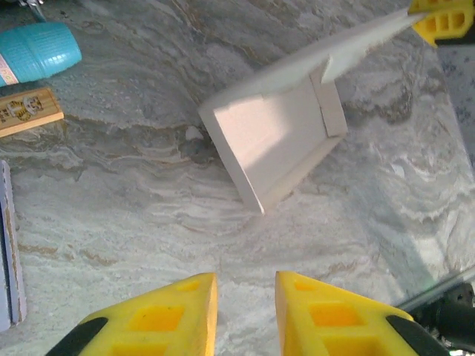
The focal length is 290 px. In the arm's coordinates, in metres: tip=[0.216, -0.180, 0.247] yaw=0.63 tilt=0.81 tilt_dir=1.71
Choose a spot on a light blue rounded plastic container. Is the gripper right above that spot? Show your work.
Light blue rounded plastic container: pixel (37, 50)
Going straight down, the gripper lands at: (143, 263)
Offset right in the image: about -0.112 m
Offset up in the image: about 0.184 m
Image right, in the arm's axes = (cos(yaw), sin(yaw)) = (cos(0.63), sin(0.63)) = (0.808, 0.589)
Image up, in the arm's axes = (-sin(yaw), cos(yaw)) = (-0.589, 0.808)
Move = offset right * image right + offset up * image up = -0.112 * (0.808, 0.589) + 0.184 * (-0.589, 0.808) = (-0.199, 0.083) m
Goal = tip + move = (0.216, -0.180) + (-0.199, 0.083) = (0.017, -0.097) m
Distance to move = sqrt((-0.199)^2 + 0.083^2) = 0.216 m
Lined up (within 0.02 m)? 0.216 >= 0.02, so no
